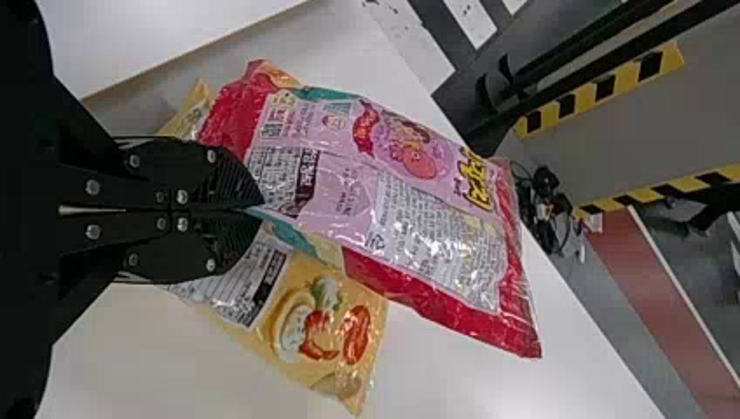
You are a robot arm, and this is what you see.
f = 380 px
The spot at pixel (564, 185) from the spot at pixel (718, 182), distance (metres)? About 0.67 metres.
6 metres — is the spot at pixel (671, 276) closer than that to the camera? Reply YES or NO. YES.
Please compare the spot at pixel (540, 61) and the spot at pixel (641, 128) and say which is nearer to the camera. The spot at pixel (641, 128).
I'd like to know which is nearer the camera: the spot at pixel (564, 185) or the spot at pixel (630, 295). The spot at pixel (564, 185).
Less than 1 metre from the camera: is that where the spot at pixel (718, 182) is? Reply YES or NO. NO.
I'm wondering how far the spot at pixel (665, 32) is from the spot at pixel (540, 61). Answer in metres. About 1.36 metres.
How far is the spot at pixel (665, 32) from where the picture was taken (metres)? About 0.99 metres.
